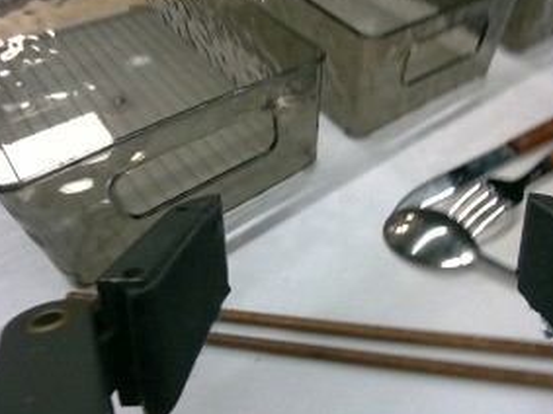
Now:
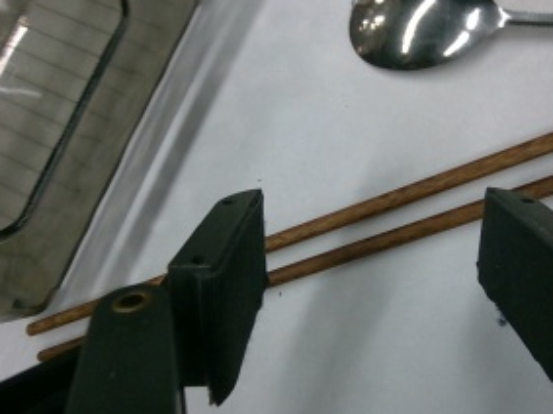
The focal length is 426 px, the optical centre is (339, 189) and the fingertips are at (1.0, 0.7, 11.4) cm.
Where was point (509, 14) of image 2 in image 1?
[486, 257]
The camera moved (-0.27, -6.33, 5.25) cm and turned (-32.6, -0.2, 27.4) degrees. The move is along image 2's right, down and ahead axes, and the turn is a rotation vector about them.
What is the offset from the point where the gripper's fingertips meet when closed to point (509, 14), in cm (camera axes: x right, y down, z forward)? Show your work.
In image 1: (486, 257)
Lens distortion: small
With the camera's turn undone = (486, 257) rotated by (32.6, 0.2, -27.4) degrees = (460, -77)
Shift in y = -77 - 14 = -91 px
Pixels from centre = -77 - 189 = -266 px
Depth = (focal length * move down - pixels from centre * move ahead) / shift = (426 * (-6.33) - (-266) * 5.25) / (-91) = (-2696.58 - (-1396.5)) / (-91) = -1300.08 / (-91) = 14.3 cm
Right of the camera = (x - centre x) * depth / focal length = (509 - 339) * 14.3 / 426 = 5.7 cm
Down from the camera = (y - centre y) * depth / focal length = (14 - 189) * 14.3 / 426 = -5.9 cm
Offset = (right, down, depth) - fingertips = (5.7, -5.9, 14.3) - (1.0, 0.7, 11.4) = (4.7, -6.6, 2.9) cm
Between the fingers? no
